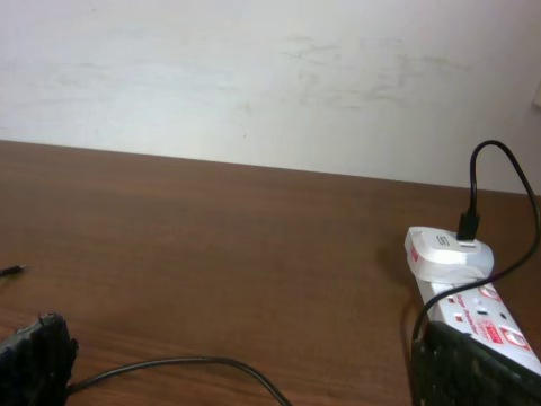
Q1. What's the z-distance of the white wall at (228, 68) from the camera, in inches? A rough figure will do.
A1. 22 in

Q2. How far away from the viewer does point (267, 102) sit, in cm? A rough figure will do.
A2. 58 cm

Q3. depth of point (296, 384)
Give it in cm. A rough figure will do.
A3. 28 cm

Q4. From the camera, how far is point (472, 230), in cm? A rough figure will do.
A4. 35 cm

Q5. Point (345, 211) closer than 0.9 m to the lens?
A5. yes

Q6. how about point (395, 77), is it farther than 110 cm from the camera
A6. no

